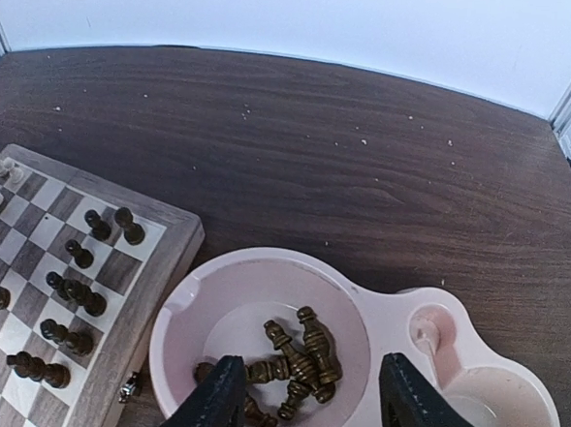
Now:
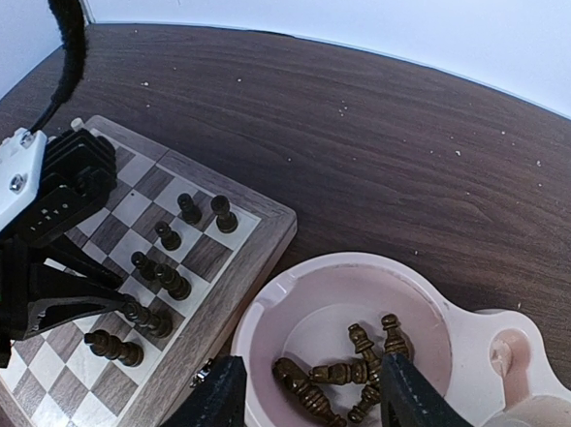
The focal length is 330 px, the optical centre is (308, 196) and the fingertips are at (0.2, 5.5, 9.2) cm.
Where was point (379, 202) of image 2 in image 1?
[285, 199]
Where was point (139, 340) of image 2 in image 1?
[64, 361]
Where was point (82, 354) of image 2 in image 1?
[15, 383]
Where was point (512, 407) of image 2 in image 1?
[447, 384]
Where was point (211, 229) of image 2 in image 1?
[120, 243]
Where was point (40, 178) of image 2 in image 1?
out of view
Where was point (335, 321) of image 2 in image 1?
[250, 319]
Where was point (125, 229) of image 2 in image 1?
[42, 253]
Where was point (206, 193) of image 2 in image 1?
[113, 208]
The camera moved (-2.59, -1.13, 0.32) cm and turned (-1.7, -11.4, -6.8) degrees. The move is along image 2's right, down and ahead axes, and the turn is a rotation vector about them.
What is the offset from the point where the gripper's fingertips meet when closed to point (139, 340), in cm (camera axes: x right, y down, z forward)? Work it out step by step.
Same point in image 1: (64, 361)
Lens distortion: too large to triangulate
Depth ~ 19.6 cm
Right of the camera ~ -11.9 cm
Down from the camera ~ 10.2 cm
From the fingertips = (right, down, depth) - fingertips = (-11.9, 10.2, 19.6) - (0.2, 5.5, 9.2) = (-12.1, 4.7, 10.4) cm
Is that point where the fingertips would close? no
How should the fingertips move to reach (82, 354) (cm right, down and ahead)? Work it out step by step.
Same point in image 1: (15, 383)
Lens distortion: too large to triangulate
Depth ~ 18.4 cm
Right of the camera ~ -16.7 cm
Down from the camera ~ 11.8 cm
From the fingertips = (right, down, depth) - fingertips = (-16.7, 11.8, 18.4) - (0.2, 5.5, 9.2) = (-16.9, 6.3, 9.2) cm
Is that point where the fingertips would close? no
